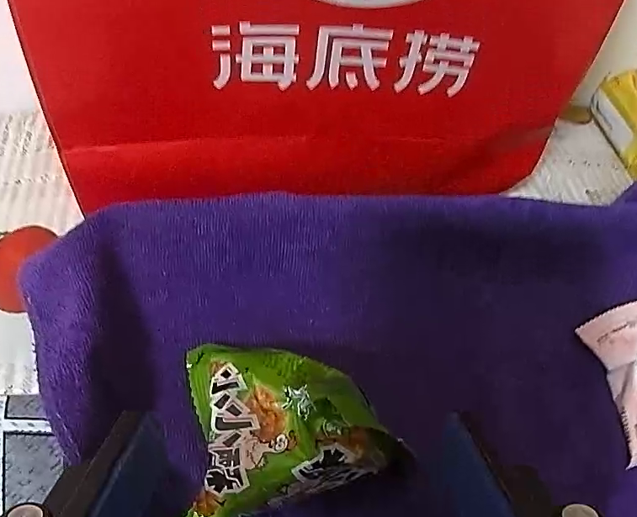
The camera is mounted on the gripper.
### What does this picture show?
A green snack packet lies on a purple cloth in front of a red bag with white Chinese characters, with dark gripper fingers at the bottom edge.

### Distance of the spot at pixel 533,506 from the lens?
76 mm

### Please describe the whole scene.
A purple cloth is spread out with a shiny green snack packet on it and a pale pink wrapped item at the right edge. Behind the cloth stands a red bag printed with white Chinese characters, and part of a yellow package shows at the upper right. Two dark gripper fingers reach in from the bottom corners.

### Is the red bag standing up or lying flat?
The red bag is standing upright.

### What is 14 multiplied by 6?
14 multiplied by 6 is 84.

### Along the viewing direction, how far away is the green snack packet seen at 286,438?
138 mm

